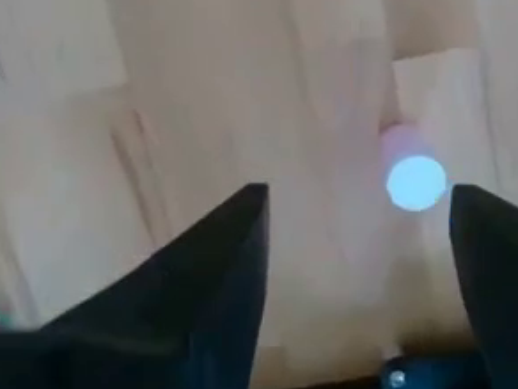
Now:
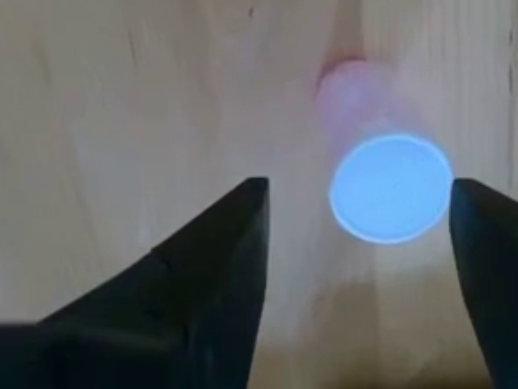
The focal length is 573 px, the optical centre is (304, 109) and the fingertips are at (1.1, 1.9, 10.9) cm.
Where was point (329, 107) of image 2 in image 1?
[384, 151]
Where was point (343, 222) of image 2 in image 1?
[400, 216]
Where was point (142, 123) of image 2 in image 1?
[282, 169]
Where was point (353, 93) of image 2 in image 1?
[396, 142]
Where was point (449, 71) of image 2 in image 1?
[451, 126]
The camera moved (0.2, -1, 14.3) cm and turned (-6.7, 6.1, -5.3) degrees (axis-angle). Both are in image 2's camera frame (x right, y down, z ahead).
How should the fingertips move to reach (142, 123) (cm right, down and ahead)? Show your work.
In image 1: (282, 169)
Lens distortion: small
Corrected for the turn = (282, 169) rotated by (6.7, -6.1, 5.3) degrees = (218, 97)
Parallax in x = 218 - 142 = 76 px
Pixels from centre = 218 - 304 = -86 px
Depth = (focal length * move right - pixels from centre * move ahead) / parallax = (573 * 0.2 - (-86) * 14.3) / 76 = (114.6 - (-1229.8)) / 76 = 1344.4 / 76 = 17.7 cm
Right of the camera = (x - centre x) * depth / focal length = (142 - 304) * 17.7 / 573 = -5.0 cm
Down from the camera = (y - centre y) * depth / focal length = (123 - 109) * 17.7 / 573 = 0.4 cm
Offset = (right, down, depth) - fingertips = (-5.0, 0.4, 17.7) - (1.1, 1.9, 10.9) = (-6.1, -1.5, 6.8) cm
Between the fingers? no
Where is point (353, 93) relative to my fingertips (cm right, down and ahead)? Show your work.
In image 1: (396, 142)
Lens distortion: small
Corrected for the turn = (396, 142) rotated by (6.7, -6.1, 5.3) degrees = (334, 80)
Parallax in x = 334 - 353 = -19 px
Pixels from centre = 334 - 304 = 30 px
Depth = (focal length * move right - pixels from centre * move ahead) / parallax = (573 * 0.2 - 30 * 14.3) / (-19) = (114.6 - 429) / (-19) = -314.4 / (-19) = 16.5 cm
Right of the camera = (x - centre x) * depth / focal length = (353 - 304) * 16.5 / 573 = 1.4 cm
Down from the camera = (y - centre y) * depth / focal length = (93 - 109) * 16.5 / 573 = -0.5 cm
Offset = (right, down, depth) - fingertips = (1.4, -0.5, 16.5) - (1.1, 1.9, 10.9) = (0.3, -2.4, 5.6) cm
Between the fingers? no
